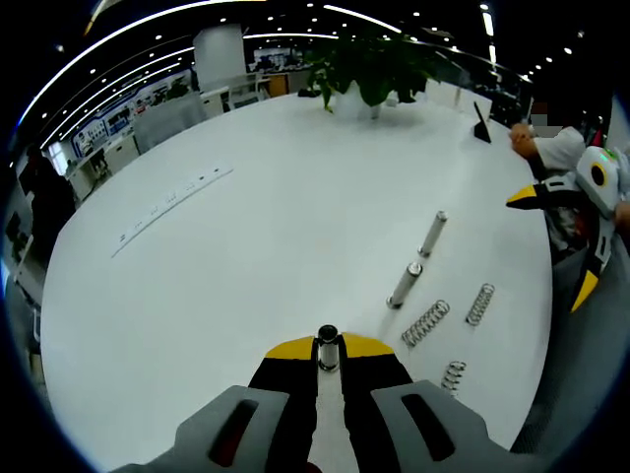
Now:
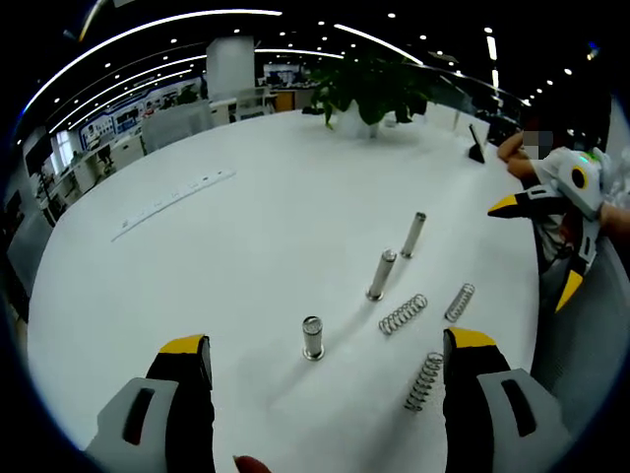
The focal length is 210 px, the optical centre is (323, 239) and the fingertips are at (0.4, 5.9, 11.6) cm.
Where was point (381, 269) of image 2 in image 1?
[405, 282]
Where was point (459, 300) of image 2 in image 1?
[479, 302]
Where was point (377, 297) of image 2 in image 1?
[399, 305]
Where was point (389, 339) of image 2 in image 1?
[412, 350]
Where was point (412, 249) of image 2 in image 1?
[431, 249]
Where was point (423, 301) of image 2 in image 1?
[445, 307]
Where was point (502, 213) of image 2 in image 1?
[520, 204]
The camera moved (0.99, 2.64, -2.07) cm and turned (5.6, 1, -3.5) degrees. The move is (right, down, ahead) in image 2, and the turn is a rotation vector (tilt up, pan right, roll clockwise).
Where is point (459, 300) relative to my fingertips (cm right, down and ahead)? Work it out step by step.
In image 1: (479, 302)
Lens distortion: too large to triangulate
Depth ≈ 17.9 cm
Right of the camera ≈ 14.2 cm
Down from the camera ≈ 6.3 cm
From the fingertips = (right, down, depth) - fingertips = (14.2, 6.3, 17.9) - (0.4, 5.9, 11.6) = (13.8, 0.4, 6.3) cm
Between the fingers? no
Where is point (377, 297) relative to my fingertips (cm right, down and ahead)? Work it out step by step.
In image 1: (399, 305)
Lens distortion: too large to triangulate
Depth ≈ 19.2 cm
Right of the camera ≈ 5.2 cm
Down from the camera ≈ 5.6 cm
From the fingertips = (right, down, depth) - fingertips = (5.2, 5.6, 19.2) - (0.4, 5.9, 11.6) = (4.8, -0.3, 7.6) cm
Between the fingers? no
